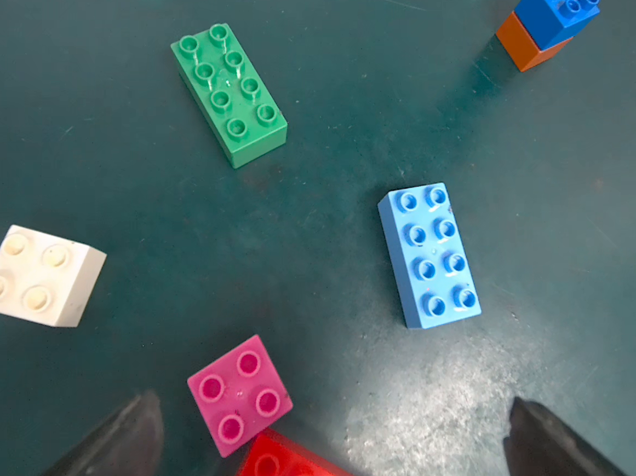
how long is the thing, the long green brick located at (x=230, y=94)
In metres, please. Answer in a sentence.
In the real world, the longest dimension of the long green brick located at (x=230, y=94) is about 0.067 m.

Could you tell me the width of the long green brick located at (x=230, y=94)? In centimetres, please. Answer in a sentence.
To fit around the long green brick located at (x=230, y=94), the fingers should spread 3.1 cm.

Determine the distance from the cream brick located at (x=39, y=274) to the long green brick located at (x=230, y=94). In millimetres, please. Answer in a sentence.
The straight-line distance between the cream brick located at (x=39, y=274) and the long green brick located at (x=230, y=94) is 106 mm.

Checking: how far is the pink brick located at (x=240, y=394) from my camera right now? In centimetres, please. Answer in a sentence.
The distance from the camera to the pink brick located at (x=240, y=394) is 14.5 cm.

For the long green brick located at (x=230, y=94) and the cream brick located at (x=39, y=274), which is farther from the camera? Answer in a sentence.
Of the pair the long green brick located at (x=230, y=94) and the cream brick located at (x=39, y=274), the one farther out is the long green brick.

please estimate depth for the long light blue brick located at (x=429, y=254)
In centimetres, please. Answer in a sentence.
The long light blue brick located at (x=429, y=254) appears at a camera distance of 17.5 cm.

